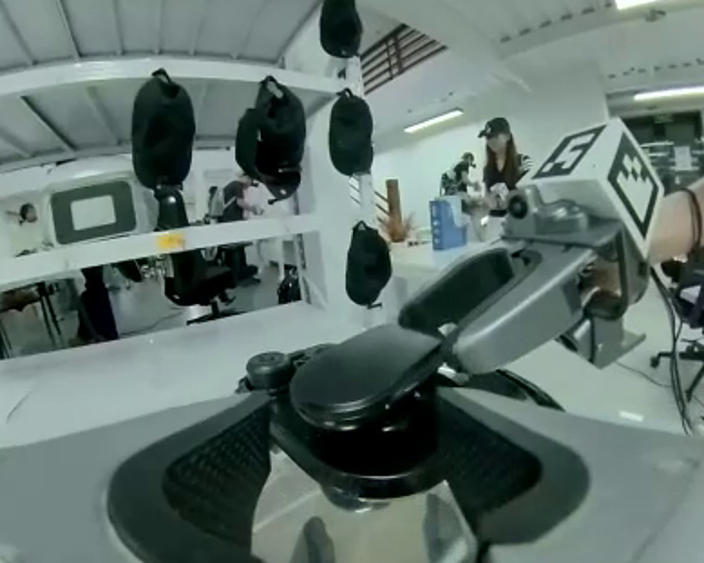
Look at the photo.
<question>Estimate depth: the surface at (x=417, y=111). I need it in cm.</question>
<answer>438.9cm</answer>
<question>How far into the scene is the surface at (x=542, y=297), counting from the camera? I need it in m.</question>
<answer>0.116m</answer>
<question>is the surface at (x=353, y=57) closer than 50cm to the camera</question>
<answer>no</answer>
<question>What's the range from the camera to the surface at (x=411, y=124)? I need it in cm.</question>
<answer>466.4cm</answer>
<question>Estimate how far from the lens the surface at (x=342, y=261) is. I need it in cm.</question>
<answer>135.9cm</answer>
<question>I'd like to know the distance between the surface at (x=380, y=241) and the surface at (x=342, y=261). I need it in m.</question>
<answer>0.563m</answer>
